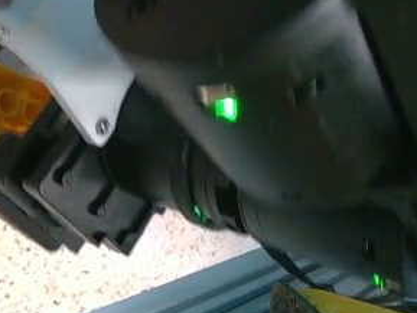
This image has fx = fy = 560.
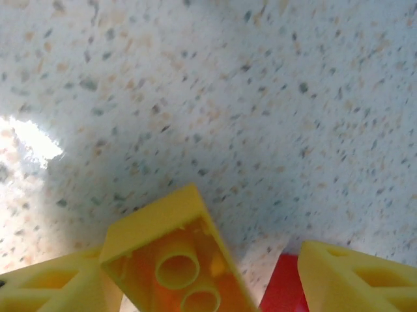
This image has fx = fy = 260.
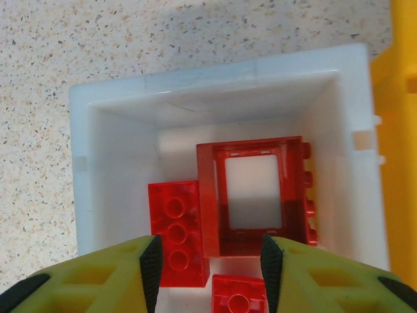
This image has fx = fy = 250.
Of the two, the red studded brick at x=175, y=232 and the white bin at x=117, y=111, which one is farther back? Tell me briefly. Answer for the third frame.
It would be the red studded brick.
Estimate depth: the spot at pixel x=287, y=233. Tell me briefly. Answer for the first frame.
It's about 16.7cm away.
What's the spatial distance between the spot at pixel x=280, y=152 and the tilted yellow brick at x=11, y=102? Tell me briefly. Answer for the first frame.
Roughly 17.1cm in a straight line.
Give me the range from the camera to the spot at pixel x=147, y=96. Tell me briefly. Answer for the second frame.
About 7.9cm.
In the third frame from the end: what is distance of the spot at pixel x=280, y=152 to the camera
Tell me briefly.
Estimated at 11.5cm.
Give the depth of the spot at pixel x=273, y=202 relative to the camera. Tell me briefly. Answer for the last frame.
16.4cm from the camera.
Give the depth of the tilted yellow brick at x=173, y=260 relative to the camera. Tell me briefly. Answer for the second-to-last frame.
About 7.8cm.
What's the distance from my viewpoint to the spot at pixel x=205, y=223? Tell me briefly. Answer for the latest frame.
Maybe 14.2cm.
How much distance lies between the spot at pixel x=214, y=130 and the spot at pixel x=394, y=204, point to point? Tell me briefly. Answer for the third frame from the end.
~5.0cm
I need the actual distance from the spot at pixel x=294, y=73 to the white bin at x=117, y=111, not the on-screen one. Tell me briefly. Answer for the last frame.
Best guess: 7.8cm.
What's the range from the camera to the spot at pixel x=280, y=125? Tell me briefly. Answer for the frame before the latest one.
Estimated at 9.2cm.
